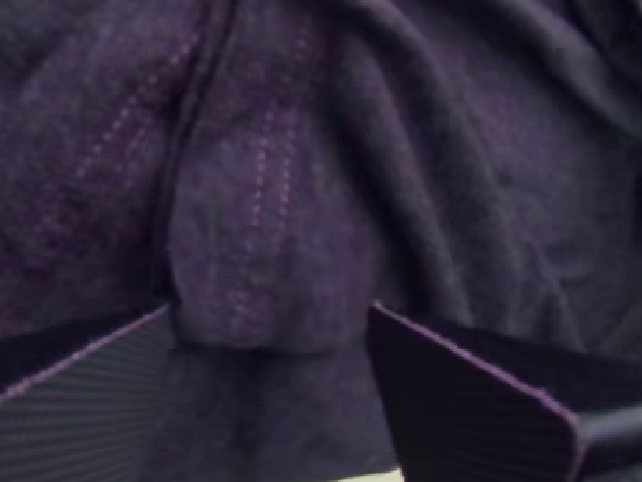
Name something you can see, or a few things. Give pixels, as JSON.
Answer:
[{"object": "stitched band", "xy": [268, 166]}]

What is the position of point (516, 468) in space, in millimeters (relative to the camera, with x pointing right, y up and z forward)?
(23, -27, 57)

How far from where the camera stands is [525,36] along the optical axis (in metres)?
0.169

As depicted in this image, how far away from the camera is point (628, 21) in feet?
0.602

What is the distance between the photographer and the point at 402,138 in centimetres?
14.2

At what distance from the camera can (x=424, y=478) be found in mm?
84

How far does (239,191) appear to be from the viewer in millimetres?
123

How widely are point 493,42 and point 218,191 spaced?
10.6 centimetres

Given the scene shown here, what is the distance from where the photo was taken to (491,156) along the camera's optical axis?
175mm

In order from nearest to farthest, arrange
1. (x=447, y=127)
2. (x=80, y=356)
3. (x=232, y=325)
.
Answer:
(x=80, y=356)
(x=232, y=325)
(x=447, y=127)

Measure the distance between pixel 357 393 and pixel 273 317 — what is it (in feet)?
0.131

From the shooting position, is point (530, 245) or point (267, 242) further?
point (530, 245)

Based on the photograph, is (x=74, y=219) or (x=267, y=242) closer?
(x=74, y=219)

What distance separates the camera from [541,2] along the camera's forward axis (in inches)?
6.68

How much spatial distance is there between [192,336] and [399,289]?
0.063 metres

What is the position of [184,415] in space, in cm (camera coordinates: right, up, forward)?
(-3.5, -4.6, 13.3)

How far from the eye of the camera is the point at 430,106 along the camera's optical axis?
14.5 centimetres

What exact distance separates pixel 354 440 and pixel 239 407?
0.038 meters
